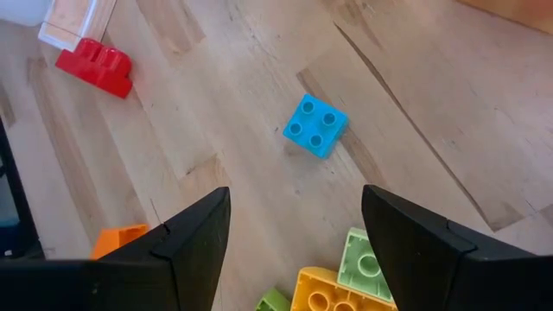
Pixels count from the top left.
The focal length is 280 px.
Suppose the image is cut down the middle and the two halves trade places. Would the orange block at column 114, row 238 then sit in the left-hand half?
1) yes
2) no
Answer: 2
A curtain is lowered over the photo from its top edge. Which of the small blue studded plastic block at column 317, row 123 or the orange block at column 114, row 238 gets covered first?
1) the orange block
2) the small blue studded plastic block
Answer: 2
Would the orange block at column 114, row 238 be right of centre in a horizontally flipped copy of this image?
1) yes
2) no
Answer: 1
